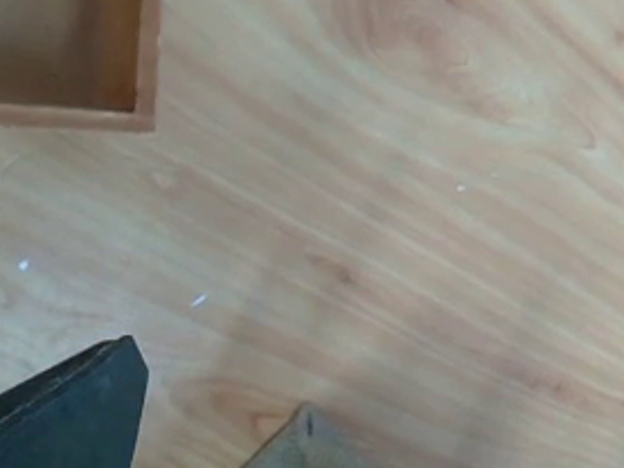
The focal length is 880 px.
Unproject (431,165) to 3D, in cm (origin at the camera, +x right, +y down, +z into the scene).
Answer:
(5.1, -2.9, 37.3)

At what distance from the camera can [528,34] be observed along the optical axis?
38.6 cm

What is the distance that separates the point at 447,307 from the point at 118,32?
18.9 centimetres

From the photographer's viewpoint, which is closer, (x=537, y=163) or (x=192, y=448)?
(x=192, y=448)

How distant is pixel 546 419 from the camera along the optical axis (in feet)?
1.43

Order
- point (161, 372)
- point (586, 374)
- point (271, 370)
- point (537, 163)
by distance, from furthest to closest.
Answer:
point (586, 374)
point (537, 163)
point (271, 370)
point (161, 372)

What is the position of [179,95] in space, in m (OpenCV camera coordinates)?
(-0.046, -0.049, 0.318)

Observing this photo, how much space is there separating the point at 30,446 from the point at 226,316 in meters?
0.23

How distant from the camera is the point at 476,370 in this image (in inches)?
16.00

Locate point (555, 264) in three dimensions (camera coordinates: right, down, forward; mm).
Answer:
(118, 15, 418)

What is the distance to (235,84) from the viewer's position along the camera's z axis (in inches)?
12.85

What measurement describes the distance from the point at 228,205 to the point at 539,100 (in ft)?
0.51

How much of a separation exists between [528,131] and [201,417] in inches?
7.49

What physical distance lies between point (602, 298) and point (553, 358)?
0.136 feet

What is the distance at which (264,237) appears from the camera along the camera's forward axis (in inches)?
13.50

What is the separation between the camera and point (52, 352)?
1.026 feet

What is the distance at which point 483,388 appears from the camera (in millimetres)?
410

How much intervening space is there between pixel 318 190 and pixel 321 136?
2.1 cm

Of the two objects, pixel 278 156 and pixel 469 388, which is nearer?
pixel 278 156

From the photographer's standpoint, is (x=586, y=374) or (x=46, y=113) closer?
(x=46, y=113)

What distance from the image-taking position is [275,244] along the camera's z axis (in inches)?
13.63

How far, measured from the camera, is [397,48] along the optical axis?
35.5 centimetres

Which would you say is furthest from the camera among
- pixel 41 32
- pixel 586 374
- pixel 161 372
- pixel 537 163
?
pixel 586 374
